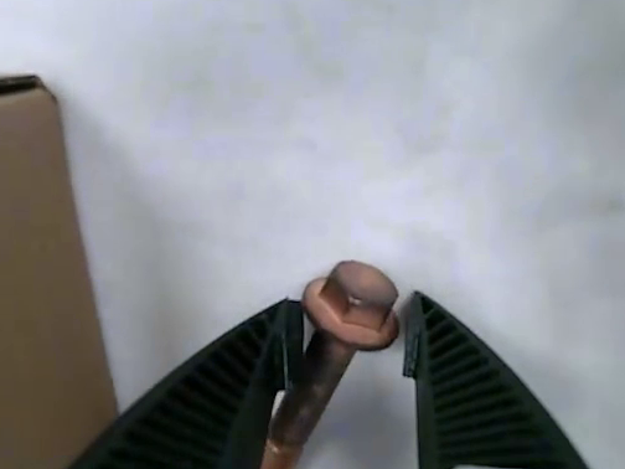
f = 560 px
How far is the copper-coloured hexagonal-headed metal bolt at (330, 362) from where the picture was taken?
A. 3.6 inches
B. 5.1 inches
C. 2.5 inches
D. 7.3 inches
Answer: B.
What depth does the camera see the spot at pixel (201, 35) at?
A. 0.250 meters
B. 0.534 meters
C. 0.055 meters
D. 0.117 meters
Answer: D.
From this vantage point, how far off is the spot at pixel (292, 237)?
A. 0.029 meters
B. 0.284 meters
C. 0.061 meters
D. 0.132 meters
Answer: D.
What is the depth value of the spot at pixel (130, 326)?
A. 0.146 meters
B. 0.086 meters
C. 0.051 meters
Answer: A.
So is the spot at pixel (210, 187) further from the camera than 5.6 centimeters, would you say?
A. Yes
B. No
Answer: A.
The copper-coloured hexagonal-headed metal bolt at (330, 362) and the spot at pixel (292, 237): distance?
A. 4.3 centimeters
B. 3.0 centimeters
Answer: B.
